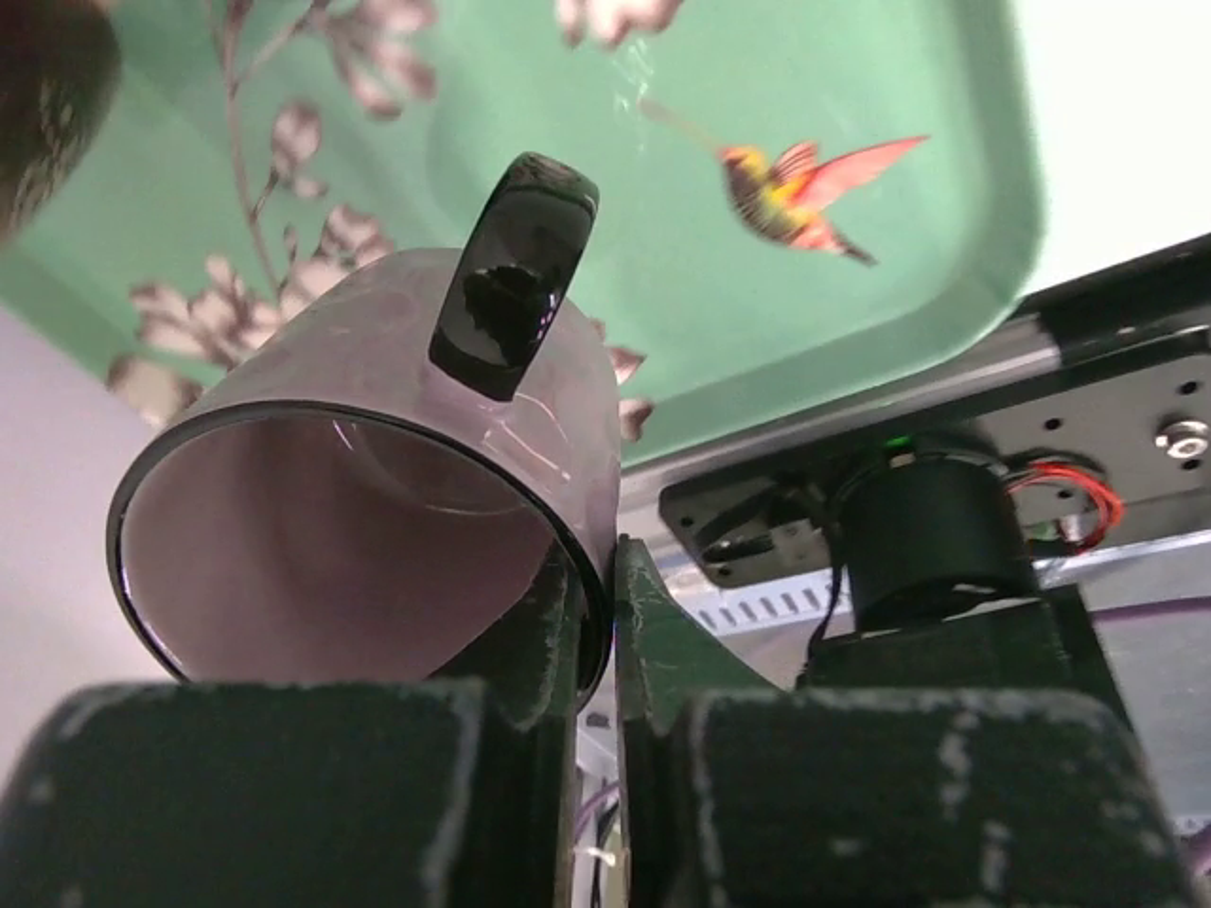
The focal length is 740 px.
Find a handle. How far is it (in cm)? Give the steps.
Pixel: (532, 231)
Opposite edges: (466, 384), (560, 165)
Size in pixels = √((560 − 466)² + (384 − 165)²) = 238 px
Actual size ≈ 3.6 cm
Depth = focal length × actual size / size in pixels = 740 × 3.6 / 238 = 11.2 cm
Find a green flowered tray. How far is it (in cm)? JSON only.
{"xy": [808, 165], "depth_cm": 20.3}
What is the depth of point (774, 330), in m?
0.244
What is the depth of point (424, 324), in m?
0.122
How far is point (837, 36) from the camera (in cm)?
17.9
